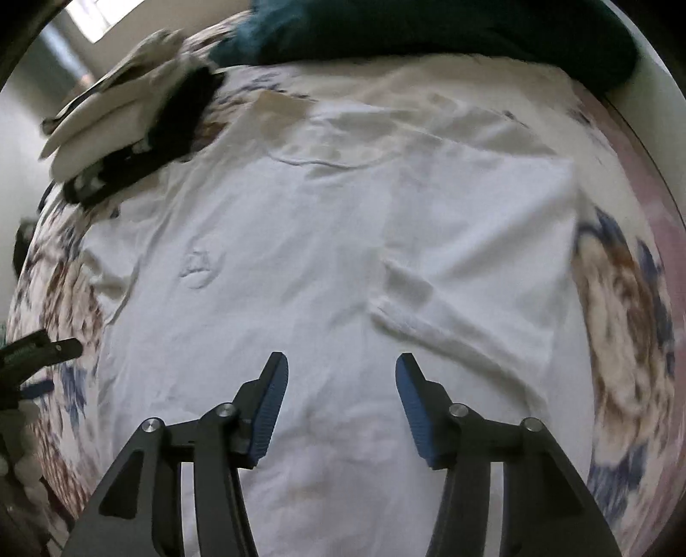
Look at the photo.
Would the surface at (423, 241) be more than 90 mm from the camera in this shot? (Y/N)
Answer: Y
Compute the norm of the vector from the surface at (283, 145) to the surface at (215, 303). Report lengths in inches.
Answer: 6.2 in
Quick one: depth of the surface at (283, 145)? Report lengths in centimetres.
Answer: 22.8 cm
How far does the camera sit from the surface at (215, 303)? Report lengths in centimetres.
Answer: 18.3 cm
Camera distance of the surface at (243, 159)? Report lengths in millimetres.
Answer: 232 mm
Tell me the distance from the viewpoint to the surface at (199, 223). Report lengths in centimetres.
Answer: 21.4 cm
